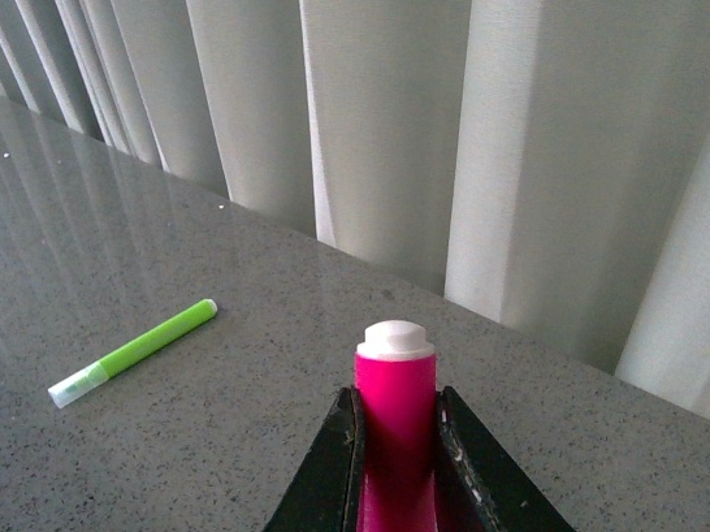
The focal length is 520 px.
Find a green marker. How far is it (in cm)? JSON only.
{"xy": [161, 334], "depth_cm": 39.6}
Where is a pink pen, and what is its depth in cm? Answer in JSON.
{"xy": [395, 357], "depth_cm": 9.1}
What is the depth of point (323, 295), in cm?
45.0
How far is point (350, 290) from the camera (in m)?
0.455
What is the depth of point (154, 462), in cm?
31.7
